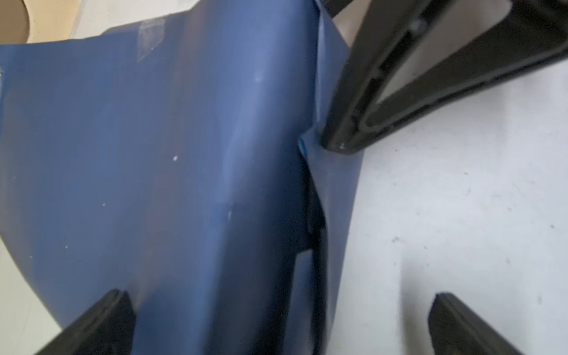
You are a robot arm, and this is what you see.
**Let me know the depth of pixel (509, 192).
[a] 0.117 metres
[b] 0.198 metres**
a

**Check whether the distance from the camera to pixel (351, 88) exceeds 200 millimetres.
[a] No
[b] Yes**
a

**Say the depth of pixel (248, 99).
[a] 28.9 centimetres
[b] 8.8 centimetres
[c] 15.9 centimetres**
b

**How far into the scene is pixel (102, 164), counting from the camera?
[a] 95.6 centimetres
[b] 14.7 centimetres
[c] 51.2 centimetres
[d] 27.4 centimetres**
b

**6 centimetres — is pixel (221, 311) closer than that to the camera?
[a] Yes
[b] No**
b

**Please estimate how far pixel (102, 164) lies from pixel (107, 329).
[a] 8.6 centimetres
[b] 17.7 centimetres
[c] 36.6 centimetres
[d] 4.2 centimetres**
a

